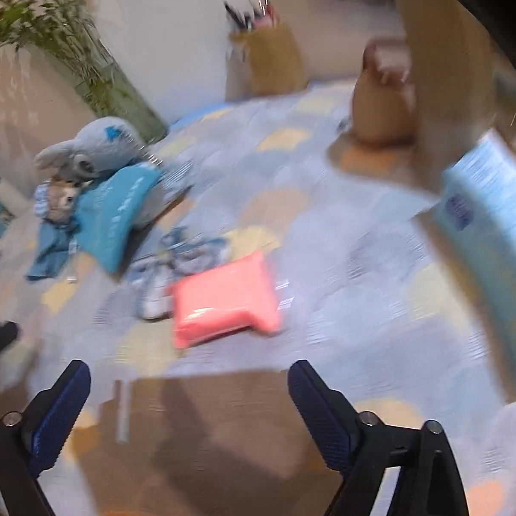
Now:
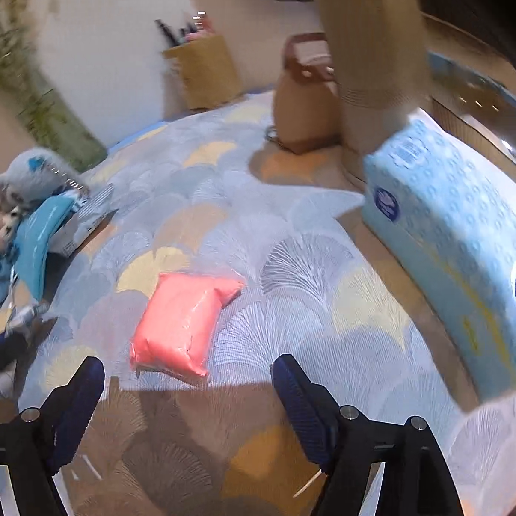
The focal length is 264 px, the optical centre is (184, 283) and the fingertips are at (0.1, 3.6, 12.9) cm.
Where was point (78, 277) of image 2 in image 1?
[156, 250]
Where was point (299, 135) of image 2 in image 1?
[376, 134]
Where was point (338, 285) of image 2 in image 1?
[414, 277]
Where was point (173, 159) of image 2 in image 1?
[246, 141]
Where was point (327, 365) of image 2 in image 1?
[403, 347]
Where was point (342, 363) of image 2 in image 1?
[414, 347]
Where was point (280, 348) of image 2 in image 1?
[366, 330]
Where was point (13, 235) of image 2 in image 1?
[75, 205]
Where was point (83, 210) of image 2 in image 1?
[163, 183]
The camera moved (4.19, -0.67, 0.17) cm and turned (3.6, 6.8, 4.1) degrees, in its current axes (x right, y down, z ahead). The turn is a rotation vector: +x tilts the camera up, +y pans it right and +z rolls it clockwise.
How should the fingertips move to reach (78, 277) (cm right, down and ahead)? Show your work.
Same point in image 1: (156, 250)
Lens distortion: too large to triangulate
Depth by eye ~ 23.1 cm
Right of the camera ~ -9.8 cm
Down from the camera ~ -0.6 cm
Offset = (right, down, depth) - fingertips = (-9.8, -0.6, 23.1) - (0.1, 3.6, 12.9) = (-9.9, -4.2, 10.2) cm
If I closed now, would that point be between the fingertips? no
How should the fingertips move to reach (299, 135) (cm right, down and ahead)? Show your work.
Same point in image 1: (376, 134)
Lens distortion: too large to triangulate
Depth by eye ~ 19.2 cm
Right of the camera ~ 10.3 cm
Down from the camera ~ -13.2 cm
Offset = (right, down, depth) - fingertips = (10.3, -13.2, 19.2) - (0.1, 3.6, 12.9) = (10.2, -16.8, 6.3) cm
If I closed now, would that point be between the fingertips? no
